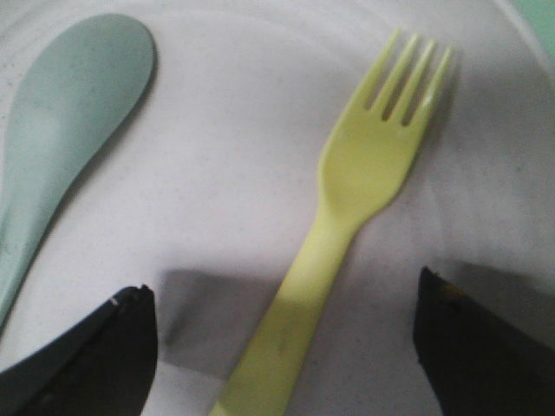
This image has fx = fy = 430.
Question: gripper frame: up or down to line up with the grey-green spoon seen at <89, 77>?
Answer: up

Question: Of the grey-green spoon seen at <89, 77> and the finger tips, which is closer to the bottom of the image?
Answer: the finger tips

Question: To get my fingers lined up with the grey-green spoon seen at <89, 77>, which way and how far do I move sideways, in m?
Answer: 0.064 meters left

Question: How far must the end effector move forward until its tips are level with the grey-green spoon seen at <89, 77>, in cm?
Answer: 4.7 centimeters

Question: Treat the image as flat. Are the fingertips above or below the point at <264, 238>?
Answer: below

